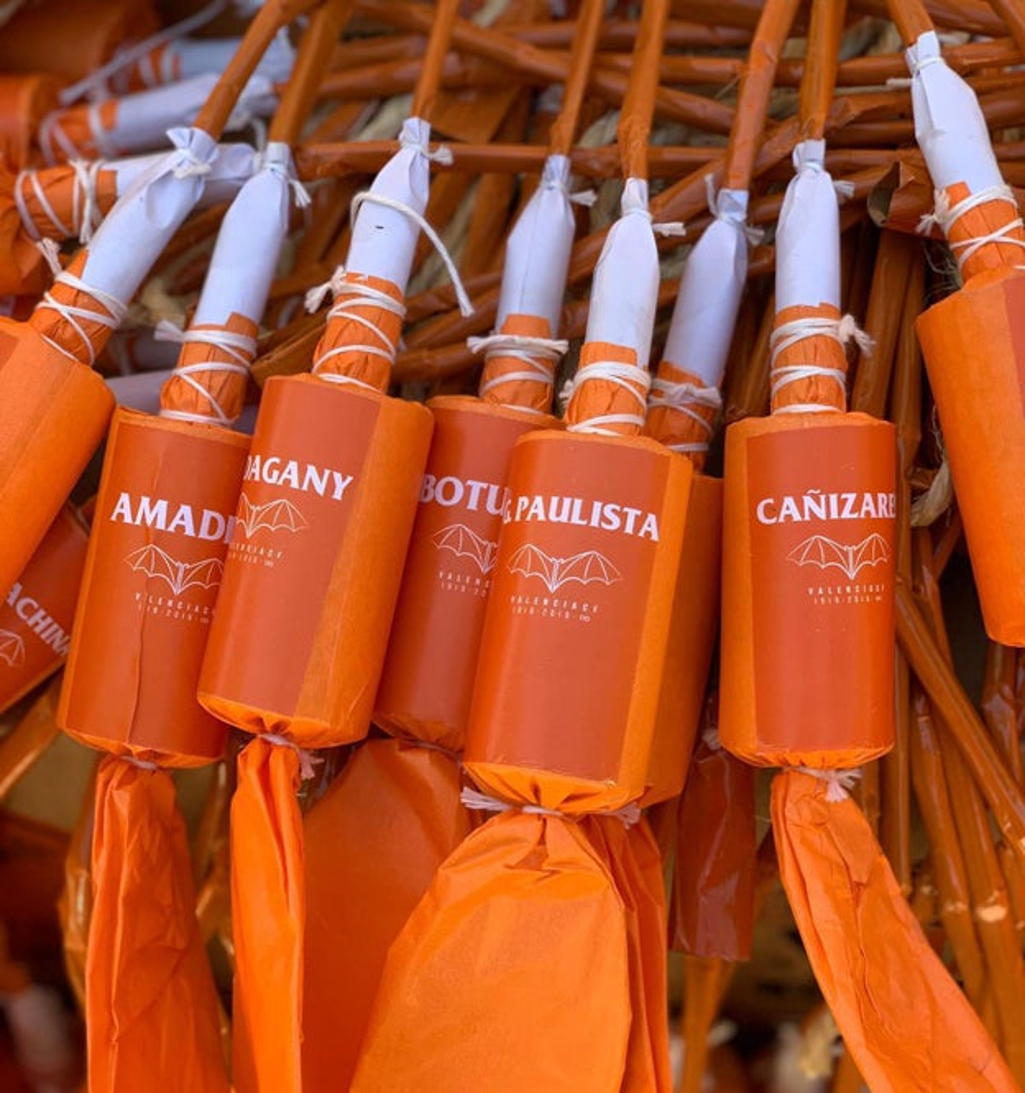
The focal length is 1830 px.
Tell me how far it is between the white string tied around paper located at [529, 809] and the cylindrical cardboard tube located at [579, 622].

The distance of the white string tied around paper located at [529, 809] from the cylindrical cardboard tube located at [579, 622] is about 2.1 in.

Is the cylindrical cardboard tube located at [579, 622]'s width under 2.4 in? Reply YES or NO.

YES

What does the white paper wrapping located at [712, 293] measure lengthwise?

Along its longest axis, the white paper wrapping located at [712, 293] measures 2.2 in.

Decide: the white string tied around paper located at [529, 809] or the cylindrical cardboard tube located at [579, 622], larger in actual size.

Going by longest dimension, the larger of the white string tied around paper located at [529, 809] and the cylindrical cardboard tube located at [579, 622] is the cylindrical cardboard tube.

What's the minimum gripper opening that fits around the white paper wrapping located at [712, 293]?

Side to side, the width of the white paper wrapping located at [712, 293] is about 0.7 in.

